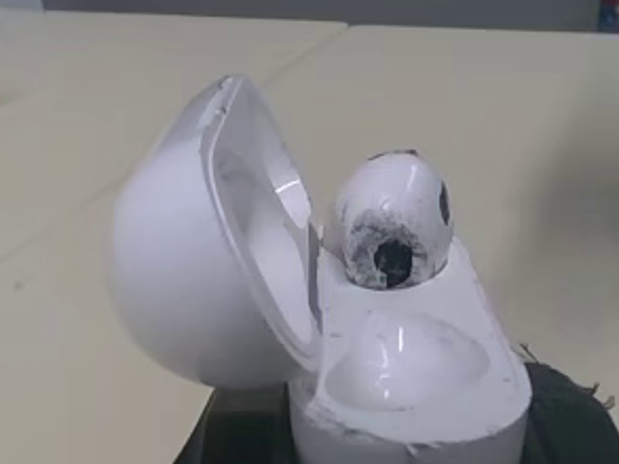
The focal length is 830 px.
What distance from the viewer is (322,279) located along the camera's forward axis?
0.261 ft

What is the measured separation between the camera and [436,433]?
63 millimetres

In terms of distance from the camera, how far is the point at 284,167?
3.45 inches

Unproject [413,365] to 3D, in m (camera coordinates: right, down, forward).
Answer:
(0.009, 0.011, 0.068)

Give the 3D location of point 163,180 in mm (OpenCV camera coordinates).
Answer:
(-12, -4, 71)

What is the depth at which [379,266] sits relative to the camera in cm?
7.8

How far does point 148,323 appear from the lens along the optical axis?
0.071 meters

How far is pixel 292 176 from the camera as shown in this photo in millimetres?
88

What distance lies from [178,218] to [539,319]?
23.1 centimetres

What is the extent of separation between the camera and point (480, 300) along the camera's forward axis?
77 mm

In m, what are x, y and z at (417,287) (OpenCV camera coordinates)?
(0.010, 0.005, 0.078)

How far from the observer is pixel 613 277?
0.300m

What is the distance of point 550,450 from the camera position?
6.7 cm

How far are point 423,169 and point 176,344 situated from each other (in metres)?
0.030
